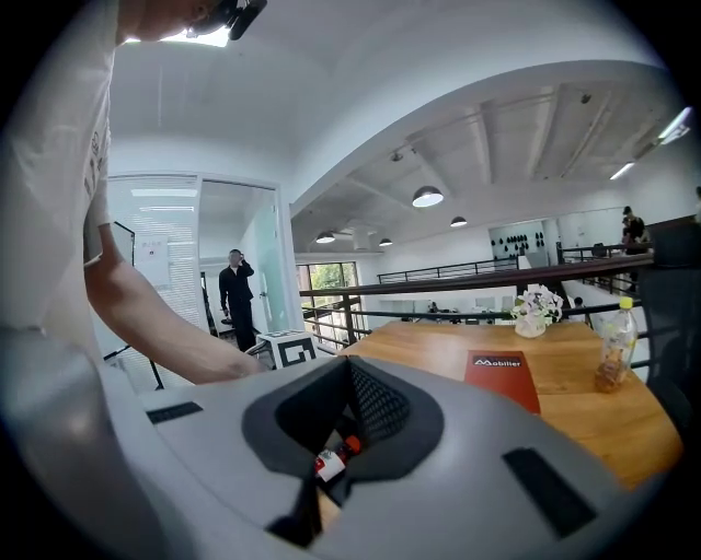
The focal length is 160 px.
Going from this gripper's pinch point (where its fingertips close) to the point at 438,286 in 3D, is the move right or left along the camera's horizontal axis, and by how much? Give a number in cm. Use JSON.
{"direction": "right", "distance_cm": 54.4}

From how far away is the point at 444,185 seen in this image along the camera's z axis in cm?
432.1

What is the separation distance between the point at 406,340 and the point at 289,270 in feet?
5.544

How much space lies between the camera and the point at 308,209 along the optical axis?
4.921 m

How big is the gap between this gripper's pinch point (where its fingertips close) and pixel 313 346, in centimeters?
13.4

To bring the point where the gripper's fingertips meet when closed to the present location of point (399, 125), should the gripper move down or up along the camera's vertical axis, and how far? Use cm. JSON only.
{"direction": "up", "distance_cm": 120.7}

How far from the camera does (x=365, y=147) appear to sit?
1209 millimetres

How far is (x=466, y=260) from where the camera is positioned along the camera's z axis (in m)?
5.544

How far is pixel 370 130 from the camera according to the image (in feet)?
3.628

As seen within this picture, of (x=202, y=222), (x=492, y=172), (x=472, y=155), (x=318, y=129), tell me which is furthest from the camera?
(x=492, y=172)

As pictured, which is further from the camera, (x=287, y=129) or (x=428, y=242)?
(x=428, y=242)

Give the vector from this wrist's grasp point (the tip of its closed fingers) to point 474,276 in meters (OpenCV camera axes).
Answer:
(0.712, -0.056, 0.715)

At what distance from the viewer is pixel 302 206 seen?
7.156ft

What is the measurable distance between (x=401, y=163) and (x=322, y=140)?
8.743ft

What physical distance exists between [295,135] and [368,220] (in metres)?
4.337

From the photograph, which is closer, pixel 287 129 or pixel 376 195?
pixel 287 129

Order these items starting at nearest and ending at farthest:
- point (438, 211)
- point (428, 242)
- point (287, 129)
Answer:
1. point (287, 129)
2. point (438, 211)
3. point (428, 242)

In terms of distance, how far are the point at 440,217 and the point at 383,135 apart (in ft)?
18.559

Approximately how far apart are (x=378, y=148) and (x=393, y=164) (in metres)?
2.857

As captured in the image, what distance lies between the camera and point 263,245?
2.237 meters

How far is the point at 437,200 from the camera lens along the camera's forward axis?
247.2 centimetres

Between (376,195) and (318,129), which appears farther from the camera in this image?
(376,195)

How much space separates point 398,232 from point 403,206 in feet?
4.910

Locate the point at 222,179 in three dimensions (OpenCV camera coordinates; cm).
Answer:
(-147.1, -110.7, 144.1)

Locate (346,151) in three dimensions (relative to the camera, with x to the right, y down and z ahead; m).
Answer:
(-0.048, -1.159, 1.313)

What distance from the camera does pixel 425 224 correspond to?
6083 mm

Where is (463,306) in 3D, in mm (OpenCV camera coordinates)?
(4250, 1147, 5532)
